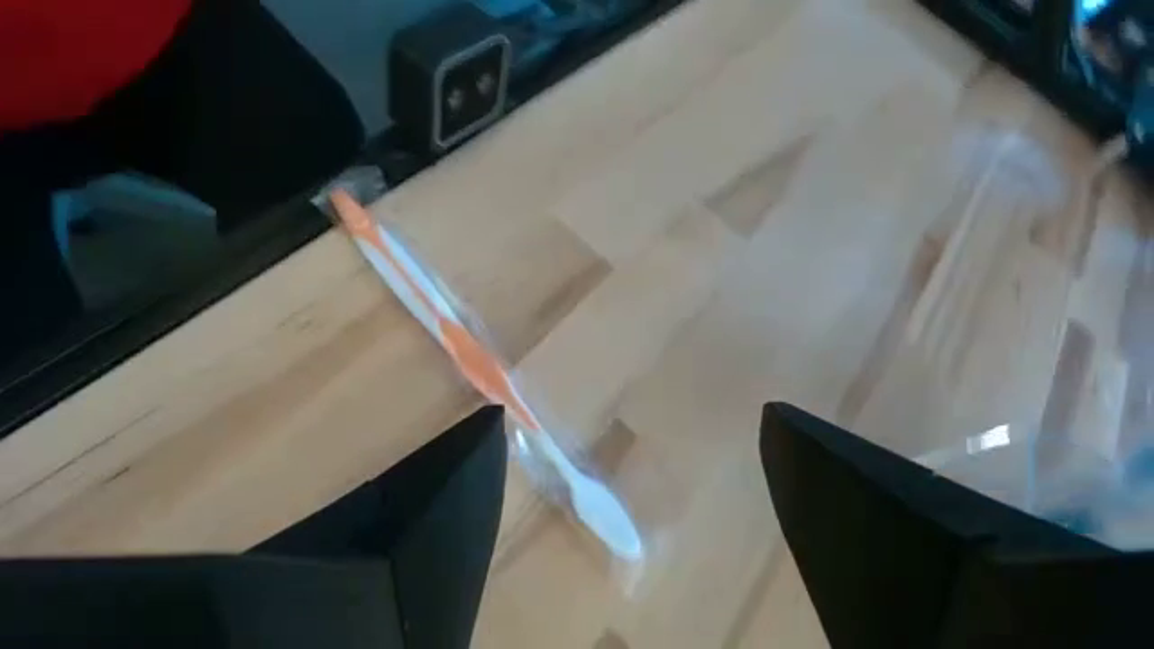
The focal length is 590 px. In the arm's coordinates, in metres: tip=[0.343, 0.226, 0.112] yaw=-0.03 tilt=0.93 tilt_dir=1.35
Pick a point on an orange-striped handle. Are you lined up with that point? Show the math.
Orange-striped handle: pixel (478, 379)
Going straight down, the gripper lands at: (536, 540)
Error right in the image ≈ -0.027 m
Error up in the image ≈ 0.057 m
Image right, in the arm's axes = (cos(yaw), sin(yaw)) = (cos(-0.03), sin(-0.03)) = (1.000, -0.030)
Image up, in the arm's axes = (-sin(yaw), cos(yaw)) = (0.030, 1.000)
Move = error right · image right + error up · image up = -0.027 · (1.000, -0.030) + 0.057 · (0.030, 1.000) = (-0.025, 0.058) m
Target = tip + move = (0.343, 0.226) + (-0.025, 0.058) = (0.318, 0.284) m
Distance to move = √((-0.025)² + 0.058²) = 0.063 m
Lined up (within 0.02 m)? 0.063 ≥ 0.02, so no
